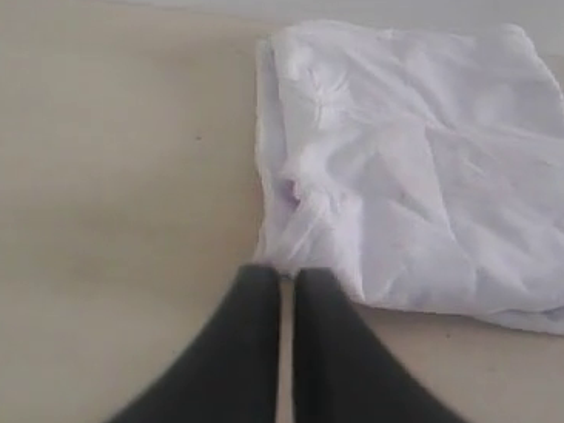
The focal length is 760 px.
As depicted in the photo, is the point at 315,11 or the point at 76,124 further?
the point at 315,11

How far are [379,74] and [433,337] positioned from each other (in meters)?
0.24

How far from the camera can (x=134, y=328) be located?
1.207 feet

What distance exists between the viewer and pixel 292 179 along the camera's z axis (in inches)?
16.06

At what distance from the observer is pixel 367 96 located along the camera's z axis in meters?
0.54

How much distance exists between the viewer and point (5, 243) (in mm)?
401

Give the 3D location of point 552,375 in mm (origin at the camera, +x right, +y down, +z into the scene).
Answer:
(133, 80, 382)

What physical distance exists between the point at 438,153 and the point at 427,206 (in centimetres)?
6.0

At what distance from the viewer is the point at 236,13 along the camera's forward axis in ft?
2.22

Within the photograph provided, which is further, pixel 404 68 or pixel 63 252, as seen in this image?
pixel 404 68

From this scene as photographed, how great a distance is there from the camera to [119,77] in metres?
0.56

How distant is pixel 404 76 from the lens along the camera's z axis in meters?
0.57

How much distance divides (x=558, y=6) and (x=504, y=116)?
0.19 meters

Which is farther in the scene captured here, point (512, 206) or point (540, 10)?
point (540, 10)

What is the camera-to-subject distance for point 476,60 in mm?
598

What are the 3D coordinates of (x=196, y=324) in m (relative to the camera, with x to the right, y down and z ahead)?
(-0.041, 0.054, 0.374)

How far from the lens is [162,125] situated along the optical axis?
1.680 feet

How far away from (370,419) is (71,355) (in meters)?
0.29

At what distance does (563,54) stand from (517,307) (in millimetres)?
408

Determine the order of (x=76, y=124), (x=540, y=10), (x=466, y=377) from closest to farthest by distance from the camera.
(x=466, y=377)
(x=76, y=124)
(x=540, y=10)

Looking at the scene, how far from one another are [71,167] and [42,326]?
0.13 metres

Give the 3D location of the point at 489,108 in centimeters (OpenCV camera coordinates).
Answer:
(15.4, -7.6, 55.5)

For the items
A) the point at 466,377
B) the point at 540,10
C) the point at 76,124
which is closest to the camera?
the point at 466,377
